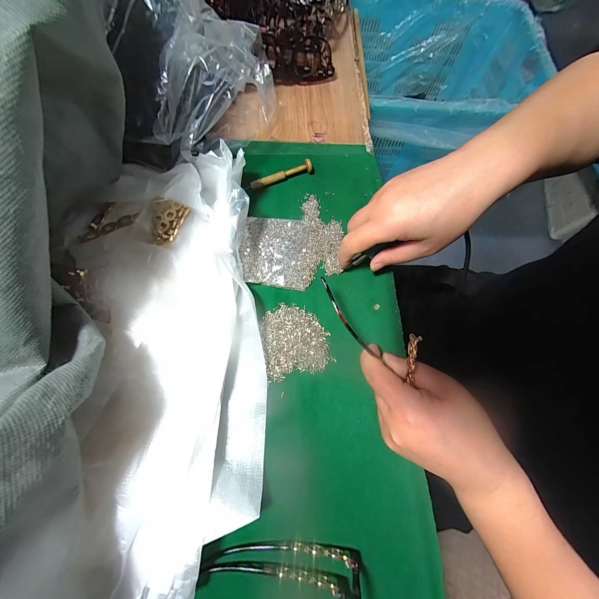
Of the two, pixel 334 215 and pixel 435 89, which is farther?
pixel 435 89

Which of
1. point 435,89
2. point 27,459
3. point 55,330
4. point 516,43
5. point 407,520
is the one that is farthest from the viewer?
point 435,89

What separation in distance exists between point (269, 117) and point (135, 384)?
0.356m

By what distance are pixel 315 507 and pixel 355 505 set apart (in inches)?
1.38

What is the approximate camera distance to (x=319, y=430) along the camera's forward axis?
240 millimetres

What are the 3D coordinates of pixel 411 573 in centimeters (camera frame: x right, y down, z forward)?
(9.1, 22.2, 20.8)

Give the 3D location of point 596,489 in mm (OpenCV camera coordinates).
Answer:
(243, 155, 209)

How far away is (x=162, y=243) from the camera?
0.817 feet

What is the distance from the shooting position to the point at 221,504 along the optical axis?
19.9cm

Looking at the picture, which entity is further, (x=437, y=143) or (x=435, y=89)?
(x=435, y=89)

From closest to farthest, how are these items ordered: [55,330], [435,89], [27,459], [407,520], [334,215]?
[27,459] → [55,330] → [407,520] → [334,215] → [435,89]

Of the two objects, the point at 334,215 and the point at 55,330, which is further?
the point at 334,215

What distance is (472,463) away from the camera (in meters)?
0.178

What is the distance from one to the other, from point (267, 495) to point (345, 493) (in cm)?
6.9

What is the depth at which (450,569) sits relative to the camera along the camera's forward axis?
674 millimetres

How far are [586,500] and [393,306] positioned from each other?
8.39 inches

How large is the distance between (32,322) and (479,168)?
1.048 feet

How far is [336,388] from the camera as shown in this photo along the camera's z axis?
0.249 metres

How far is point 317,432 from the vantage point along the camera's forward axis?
0.786 feet

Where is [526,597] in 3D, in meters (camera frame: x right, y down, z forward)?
(0.164, 0.215, 0.185)

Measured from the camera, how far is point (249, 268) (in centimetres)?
27.1

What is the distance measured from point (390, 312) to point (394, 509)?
17.5 cm

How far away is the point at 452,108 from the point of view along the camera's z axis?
0.631 m
